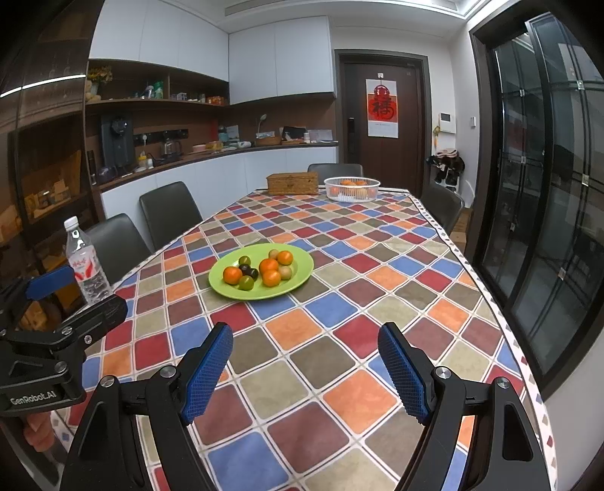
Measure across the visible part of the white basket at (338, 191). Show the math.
True size ≈ 23.5 cm
Opposite edges: (325, 188), (378, 190)
Size in the image = √((378 − 325)² + (190 − 188)²) = 53 px
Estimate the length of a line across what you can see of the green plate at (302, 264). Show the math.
True size ≈ 21.9 cm
Opposite edges: (208, 278), (313, 265)
Size in the image = √((313 − 208)² + (278 − 265)²) = 106 px
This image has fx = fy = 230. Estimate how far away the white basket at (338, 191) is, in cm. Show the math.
Distance from the camera = focal length × true size ÷ size in the image = 230 × 23.5 ÷ 53 = 102.0 cm
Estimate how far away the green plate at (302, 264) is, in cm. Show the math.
Distance from the camera = focal length × true size ÷ size in the image = 230 × 21.9 ÷ 106 = 47.5 cm
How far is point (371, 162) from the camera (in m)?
2.318
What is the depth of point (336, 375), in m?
0.267
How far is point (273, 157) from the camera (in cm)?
205.5
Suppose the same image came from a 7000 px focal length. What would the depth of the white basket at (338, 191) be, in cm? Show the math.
Distance from the camera = focal length × true size ÷ size in the image = 7000 × 23.5 ÷ 53 = 3103.8 cm
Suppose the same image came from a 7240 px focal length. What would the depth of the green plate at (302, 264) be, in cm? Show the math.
Distance from the camera = focal length × true size ÷ size in the image = 7240 × 21.9 ÷ 106 = 1495.8 cm
